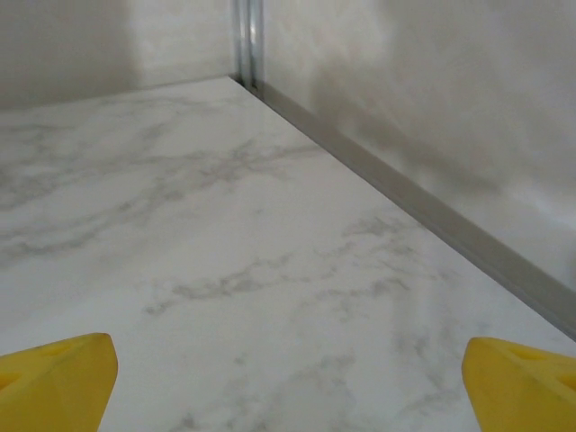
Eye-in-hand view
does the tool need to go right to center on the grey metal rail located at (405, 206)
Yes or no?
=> yes
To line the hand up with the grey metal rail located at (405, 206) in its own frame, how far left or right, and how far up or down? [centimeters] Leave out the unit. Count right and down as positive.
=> [9.3, 3.9]
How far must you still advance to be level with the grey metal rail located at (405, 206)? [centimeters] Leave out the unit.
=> 19.8
